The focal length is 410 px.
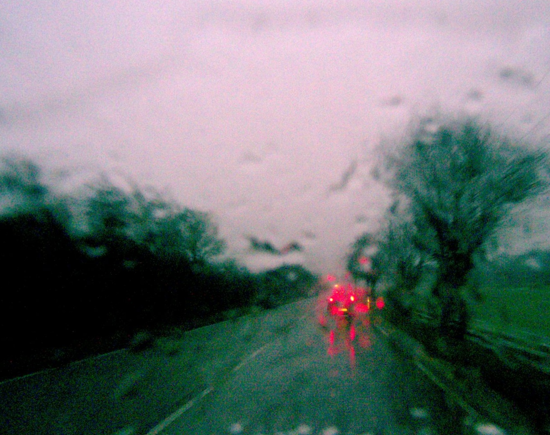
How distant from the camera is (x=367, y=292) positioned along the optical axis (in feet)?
108

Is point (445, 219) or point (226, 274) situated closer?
point (445, 219)

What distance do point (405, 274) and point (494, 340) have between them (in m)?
11.3

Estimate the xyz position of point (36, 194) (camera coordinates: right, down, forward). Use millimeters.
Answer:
(-9850, -777, 19080)

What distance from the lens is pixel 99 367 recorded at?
343 inches

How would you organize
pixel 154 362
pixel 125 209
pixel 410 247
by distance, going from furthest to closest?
1. pixel 410 247
2. pixel 125 209
3. pixel 154 362

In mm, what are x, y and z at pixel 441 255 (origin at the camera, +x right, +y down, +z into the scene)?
(9342, 2039, 21573)

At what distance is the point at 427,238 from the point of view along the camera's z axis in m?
22.0

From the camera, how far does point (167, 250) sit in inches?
1268

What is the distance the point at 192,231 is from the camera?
1783 inches

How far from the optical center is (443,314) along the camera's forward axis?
21.2 m

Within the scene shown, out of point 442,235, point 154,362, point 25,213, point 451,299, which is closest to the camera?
point 154,362

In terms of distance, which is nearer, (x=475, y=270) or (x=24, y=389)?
(x=24, y=389)

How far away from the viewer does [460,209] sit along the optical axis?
1872cm

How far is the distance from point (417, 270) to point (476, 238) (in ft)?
49.1

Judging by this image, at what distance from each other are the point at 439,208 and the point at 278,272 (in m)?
41.7

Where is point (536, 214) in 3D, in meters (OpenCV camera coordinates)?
(13.15, -0.20, 19.08)

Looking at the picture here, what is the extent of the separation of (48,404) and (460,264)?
59.4 ft

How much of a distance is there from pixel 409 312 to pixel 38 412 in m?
31.5

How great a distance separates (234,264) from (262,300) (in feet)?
131

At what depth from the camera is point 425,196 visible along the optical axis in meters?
18.9

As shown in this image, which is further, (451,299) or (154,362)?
(451,299)

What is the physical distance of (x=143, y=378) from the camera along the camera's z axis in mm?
7221
